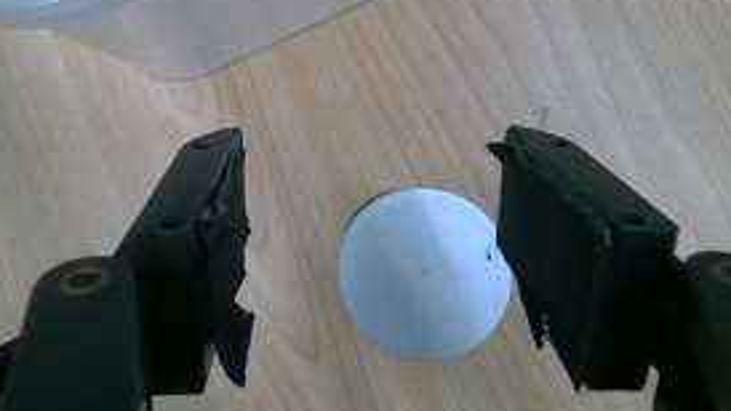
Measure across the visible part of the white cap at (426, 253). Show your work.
True span ≈ 4.0 cm
Endpoints: (426, 188), (426, 361)
Span in the image = 361 − 188 = 173 px
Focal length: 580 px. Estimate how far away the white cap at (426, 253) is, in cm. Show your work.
Depth = focal length × true span ÷ span in the image = 580 × 4.0 ÷ 173 = 13.4 cm
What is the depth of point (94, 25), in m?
0.13
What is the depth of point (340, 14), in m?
0.20
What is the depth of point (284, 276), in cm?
18.8
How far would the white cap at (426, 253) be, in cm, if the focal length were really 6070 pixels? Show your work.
Depth = focal length × true span ÷ span in the image = 6070 × 4.0 ÷ 173 = 140.3 cm
